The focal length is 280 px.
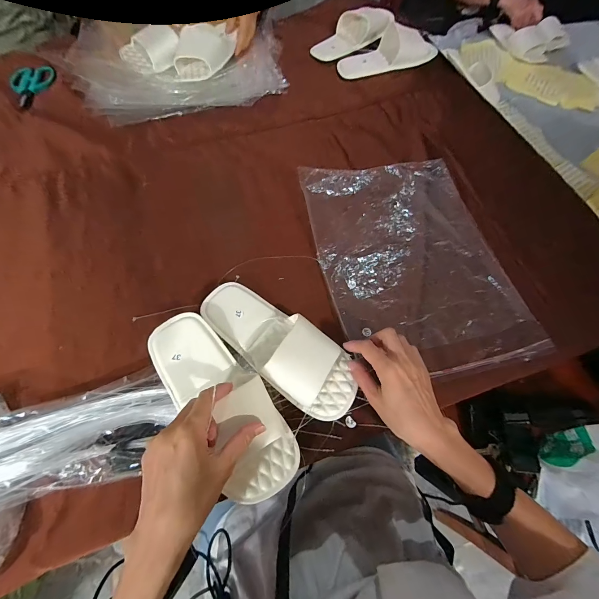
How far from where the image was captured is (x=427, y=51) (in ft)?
2.146

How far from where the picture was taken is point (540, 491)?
62.1cm

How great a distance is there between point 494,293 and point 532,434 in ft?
1.591

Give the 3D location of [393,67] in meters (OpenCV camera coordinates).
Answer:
(0.216, -0.531, 0.644)

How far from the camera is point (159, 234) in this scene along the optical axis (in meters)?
0.462

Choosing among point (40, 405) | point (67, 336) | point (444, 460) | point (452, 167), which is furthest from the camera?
point (452, 167)

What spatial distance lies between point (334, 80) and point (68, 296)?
685 mm

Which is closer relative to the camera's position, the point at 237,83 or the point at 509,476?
the point at 509,476

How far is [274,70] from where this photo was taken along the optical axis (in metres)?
0.622

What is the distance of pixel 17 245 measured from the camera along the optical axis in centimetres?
43.9

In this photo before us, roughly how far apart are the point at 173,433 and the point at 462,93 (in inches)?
35.69

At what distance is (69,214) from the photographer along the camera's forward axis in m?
0.469

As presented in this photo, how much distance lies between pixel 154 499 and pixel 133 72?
76.1cm

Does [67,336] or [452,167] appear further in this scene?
[452,167]

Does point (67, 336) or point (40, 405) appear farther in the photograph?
point (67, 336)

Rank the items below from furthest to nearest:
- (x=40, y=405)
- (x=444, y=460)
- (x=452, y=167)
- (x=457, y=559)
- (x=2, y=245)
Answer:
1. (x=457, y=559)
2. (x=452, y=167)
3. (x=2, y=245)
4. (x=40, y=405)
5. (x=444, y=460)

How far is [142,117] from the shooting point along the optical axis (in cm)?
54.9

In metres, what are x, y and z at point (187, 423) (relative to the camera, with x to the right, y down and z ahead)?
(-0.098, 0.108, 0.246)

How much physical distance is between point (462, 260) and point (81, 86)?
766 millimetres

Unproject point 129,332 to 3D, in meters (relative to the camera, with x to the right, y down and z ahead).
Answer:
(-0.241, 0.046, 0.398)

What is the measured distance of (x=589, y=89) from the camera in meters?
0.876

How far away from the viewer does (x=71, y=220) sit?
464mm

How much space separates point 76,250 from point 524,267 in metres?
0.930
